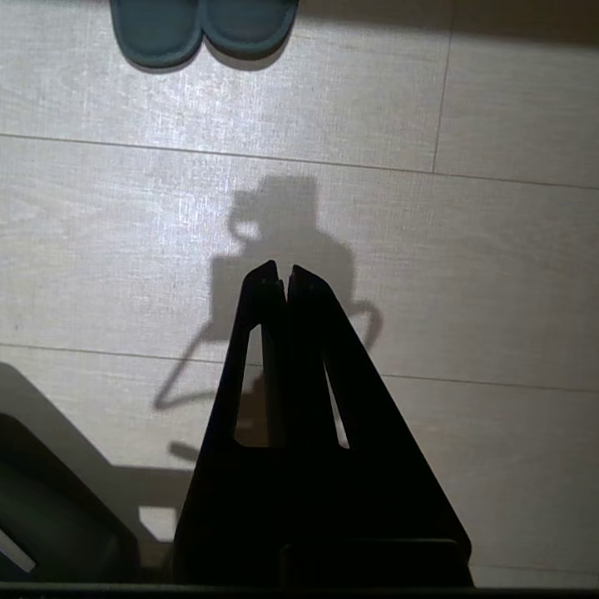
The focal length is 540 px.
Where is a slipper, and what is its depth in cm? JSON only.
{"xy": [153, 47], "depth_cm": 46.8}
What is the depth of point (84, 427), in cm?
53.4
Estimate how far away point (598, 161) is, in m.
0.503
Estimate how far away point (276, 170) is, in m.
0.500
